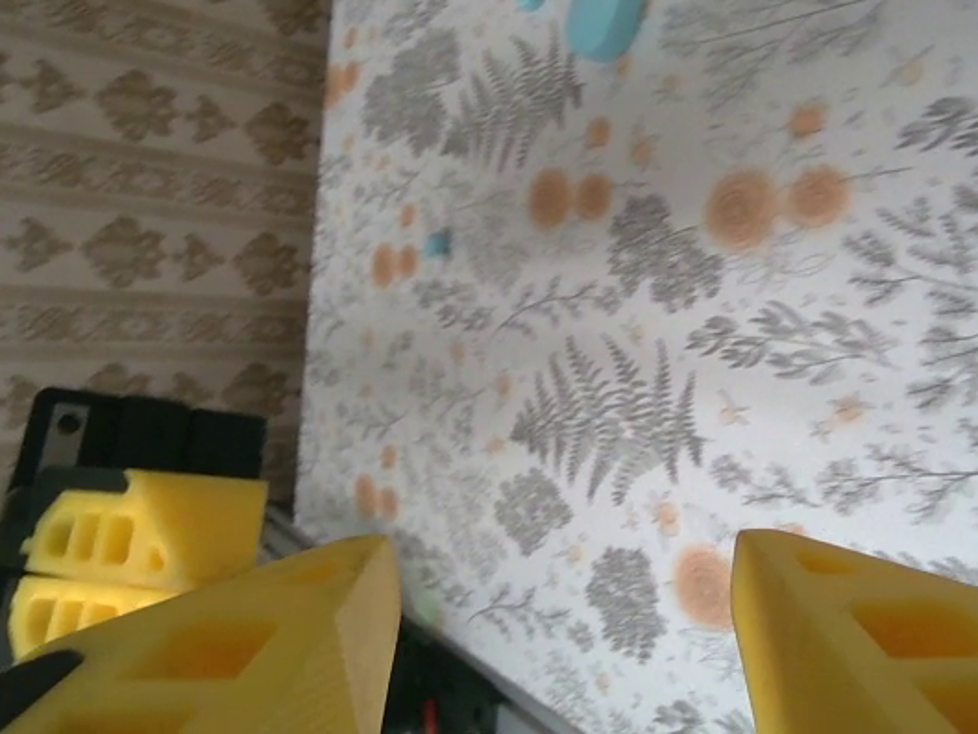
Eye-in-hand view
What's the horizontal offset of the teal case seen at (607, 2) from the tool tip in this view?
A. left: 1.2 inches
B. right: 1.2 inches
B. right: 1.2 inches
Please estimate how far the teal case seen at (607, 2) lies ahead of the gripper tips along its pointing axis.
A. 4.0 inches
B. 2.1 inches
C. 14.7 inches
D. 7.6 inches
C. 14.7 inches
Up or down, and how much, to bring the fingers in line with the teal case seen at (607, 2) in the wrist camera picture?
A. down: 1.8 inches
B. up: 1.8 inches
B. up: 1.8 inches
